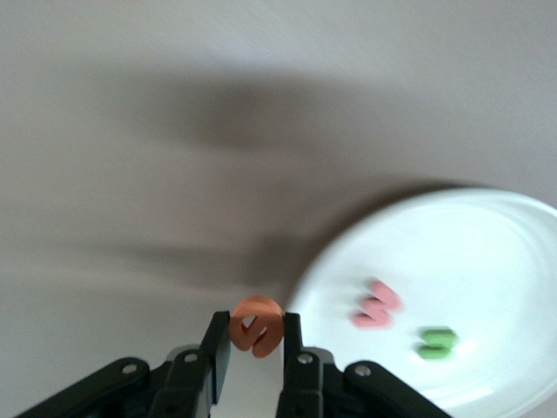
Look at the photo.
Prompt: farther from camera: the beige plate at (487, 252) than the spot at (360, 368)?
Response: yes

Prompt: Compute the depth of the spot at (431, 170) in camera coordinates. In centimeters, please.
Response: about 19.2 centimeters

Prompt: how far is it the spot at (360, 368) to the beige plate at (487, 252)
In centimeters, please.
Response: about 14.5 centimeters

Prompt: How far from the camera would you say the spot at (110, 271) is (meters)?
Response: about 0.214 meters

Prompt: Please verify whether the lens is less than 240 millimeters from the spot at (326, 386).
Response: yes

